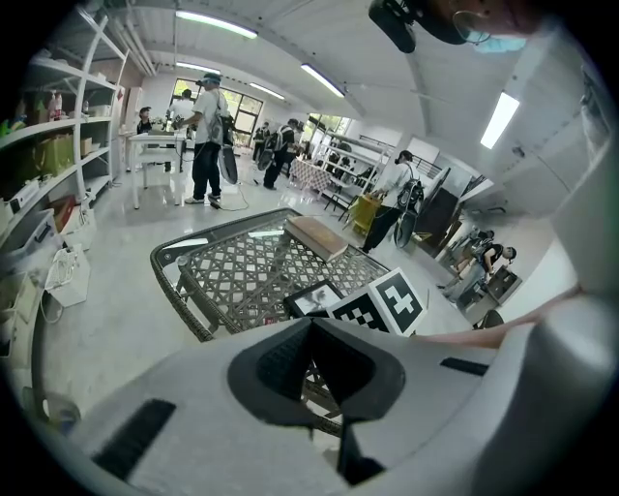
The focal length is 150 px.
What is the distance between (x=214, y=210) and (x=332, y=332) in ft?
6.615

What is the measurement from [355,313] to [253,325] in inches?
8.05

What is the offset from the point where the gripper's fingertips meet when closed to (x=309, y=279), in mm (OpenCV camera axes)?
(-10, 38, 295)

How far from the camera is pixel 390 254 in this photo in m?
2.583

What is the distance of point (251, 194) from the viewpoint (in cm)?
241.1

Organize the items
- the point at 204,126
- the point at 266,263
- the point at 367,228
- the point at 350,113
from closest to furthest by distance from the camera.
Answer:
1. the point at 266,263
2. the point at 204,126
3. the point at 367,228
4. the point at 350,113

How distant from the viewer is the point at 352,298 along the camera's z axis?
0.138 m

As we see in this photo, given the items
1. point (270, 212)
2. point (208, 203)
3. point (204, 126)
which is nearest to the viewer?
point (270, 212)

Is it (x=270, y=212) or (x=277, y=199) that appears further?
(x=277, y=199)

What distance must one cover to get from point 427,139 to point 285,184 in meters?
3.757

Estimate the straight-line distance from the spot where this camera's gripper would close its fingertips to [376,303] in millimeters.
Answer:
53

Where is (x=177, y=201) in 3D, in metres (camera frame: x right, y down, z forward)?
(-1.672, -0.583, 1.427)

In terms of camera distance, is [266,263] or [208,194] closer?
[266,263]

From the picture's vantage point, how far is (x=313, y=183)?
10.316 ft

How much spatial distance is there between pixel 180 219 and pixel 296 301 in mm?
1703

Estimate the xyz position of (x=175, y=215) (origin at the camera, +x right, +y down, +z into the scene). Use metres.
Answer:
(-1.480, -0.348, 1.257)

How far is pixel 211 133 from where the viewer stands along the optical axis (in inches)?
44.23

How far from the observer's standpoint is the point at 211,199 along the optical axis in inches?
68.28

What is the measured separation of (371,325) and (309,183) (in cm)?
334.7

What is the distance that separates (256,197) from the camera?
2.379m

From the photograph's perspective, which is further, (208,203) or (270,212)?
(208,203)

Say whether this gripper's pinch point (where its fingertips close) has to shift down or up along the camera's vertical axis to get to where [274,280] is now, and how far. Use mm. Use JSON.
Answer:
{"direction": "down", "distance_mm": 30}

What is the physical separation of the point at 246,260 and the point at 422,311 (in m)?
0.378

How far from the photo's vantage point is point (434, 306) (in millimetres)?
1748

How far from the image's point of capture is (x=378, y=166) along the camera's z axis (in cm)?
316.0

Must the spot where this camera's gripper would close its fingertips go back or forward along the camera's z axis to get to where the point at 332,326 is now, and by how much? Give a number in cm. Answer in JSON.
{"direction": "back", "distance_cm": 2.3}

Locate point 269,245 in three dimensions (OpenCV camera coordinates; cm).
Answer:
(-12.8, -0.5, 45.2)
